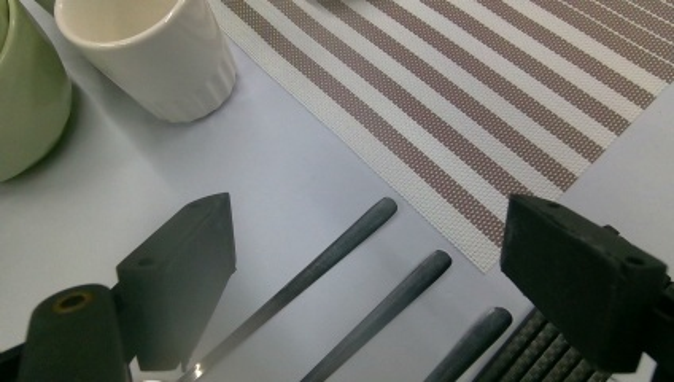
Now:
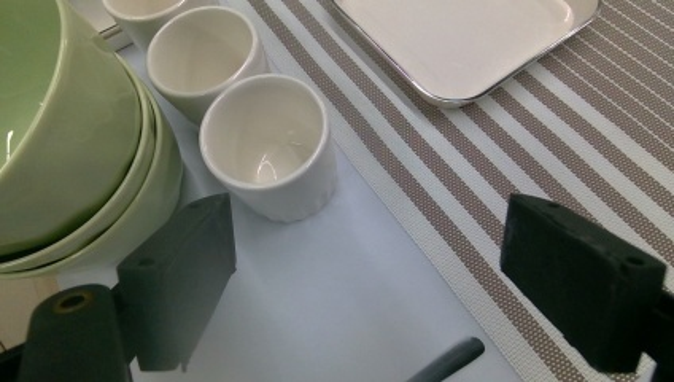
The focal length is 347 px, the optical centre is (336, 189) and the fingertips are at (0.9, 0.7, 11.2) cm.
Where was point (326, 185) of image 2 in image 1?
[217, 68]
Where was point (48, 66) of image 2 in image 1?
out of view
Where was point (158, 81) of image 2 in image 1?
out of view
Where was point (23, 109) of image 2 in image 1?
out of view
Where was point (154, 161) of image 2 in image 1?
[10, 33]
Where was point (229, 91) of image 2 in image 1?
out of view
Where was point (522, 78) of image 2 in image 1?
out of view
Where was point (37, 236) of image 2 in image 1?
out of view
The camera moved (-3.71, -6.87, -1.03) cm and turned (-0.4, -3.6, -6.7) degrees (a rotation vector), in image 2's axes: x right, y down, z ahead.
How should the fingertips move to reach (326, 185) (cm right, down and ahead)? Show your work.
In image 1: (217, 68)
Lens distortion: small
With the camera's turn undone = (217, 68) rotated by (0.4, 3.6, 6.7) degrees = (255, 56)
Shift in y = 56 - 185 = -129 px
Pixels from centre = 56 - 189 = -133 px
Depth = (focal length × move down - pixels from centre × move ahead) / shift = (347 × (-6.87) - (-133) × (-1.03)) / (-129) = (-2383.89 - 136.99) / (-129) = -2520.88 / (-129) = 19.5 cm
Right of the camera = (x - centre x) × depth / focal length = (326 - 336) × 19.5 / 347 = -0.6 cm
Down from the camera = (y - centre y) × depth / focal length = (185 - 189) × 19.5 / 347 = -0.2 cm
From the fingertips = (right, down, depth) - fingertips = (-0.6, -0.2, 19.5) - (0.9, 0.7, 11.2) = (-1.5, -0.9, 8.3) cm
Is that point where the fingertips would close? no
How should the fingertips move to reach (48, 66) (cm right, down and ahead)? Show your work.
In image 1: out of view, so can't triangulate
Estimated depth ≈ 18.1 cm
Right of the camera ≈ -15.2 cm
Down from the camera ≈ -6.5 cm
From the fingertips = (right, down, depth) - fingertips = (-15.2, -6.5, 18.1) - (0.9, 0.7, 11.2) = (-16.1, -7.2, 6.9) cm
Is that point where the fingertips would close? no
